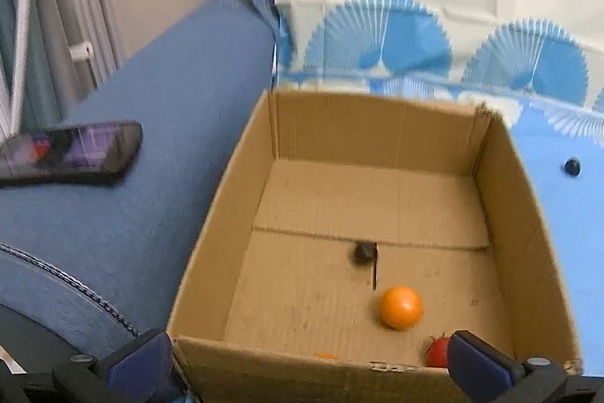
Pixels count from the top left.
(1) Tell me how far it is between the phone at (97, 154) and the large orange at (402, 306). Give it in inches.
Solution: Around 11.6 inches, point to point.
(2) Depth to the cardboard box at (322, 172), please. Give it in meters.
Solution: The camera is 0.530 meters from the cardboard box at (322, 172).
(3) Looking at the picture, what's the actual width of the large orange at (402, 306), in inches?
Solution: 1.5 inches, roughly.
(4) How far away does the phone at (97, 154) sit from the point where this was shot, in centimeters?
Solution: Around 32.4 centimeters.
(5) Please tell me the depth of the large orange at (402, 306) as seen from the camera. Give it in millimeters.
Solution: Around 364 millimeters.
